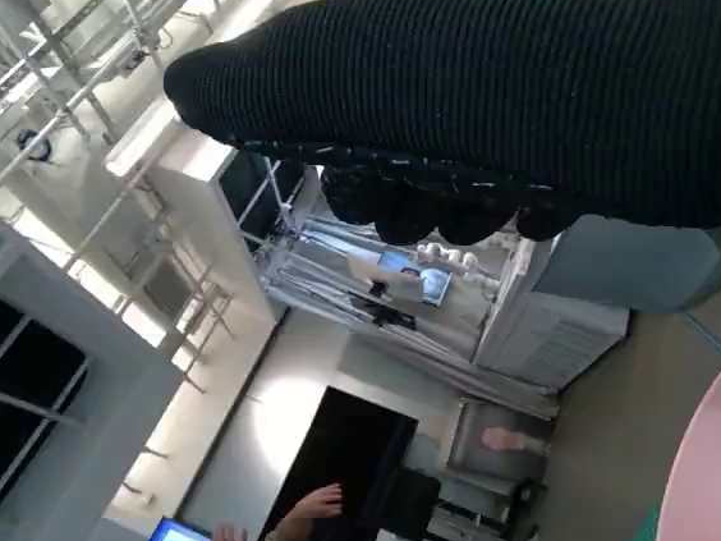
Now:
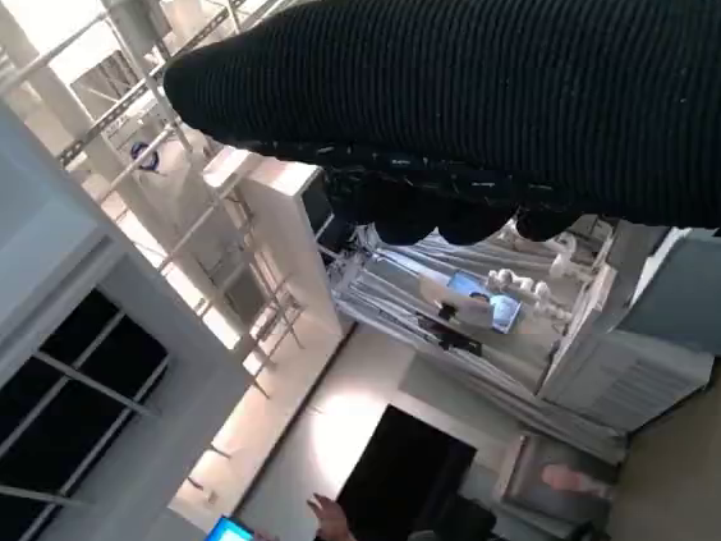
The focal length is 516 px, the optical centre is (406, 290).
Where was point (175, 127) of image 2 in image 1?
[67, 112]
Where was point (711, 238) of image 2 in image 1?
hidden
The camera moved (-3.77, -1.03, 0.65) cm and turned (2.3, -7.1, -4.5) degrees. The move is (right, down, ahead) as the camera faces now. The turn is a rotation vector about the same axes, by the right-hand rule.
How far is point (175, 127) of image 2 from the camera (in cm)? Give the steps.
In image 1: (67, 112)
Lens distortion: small
Corrected for the turn = (67, 112) rotated by (-2.3, 7.1, 4.5) degrees = (168, 124)
Disparity in x = 168 - 175 = -7 px, too small to triangulate
Depth ≈ 270.3 cm
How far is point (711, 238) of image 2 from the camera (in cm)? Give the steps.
In image 1: hidden, so can't triangulate
Depth ≈ 98.4 cm
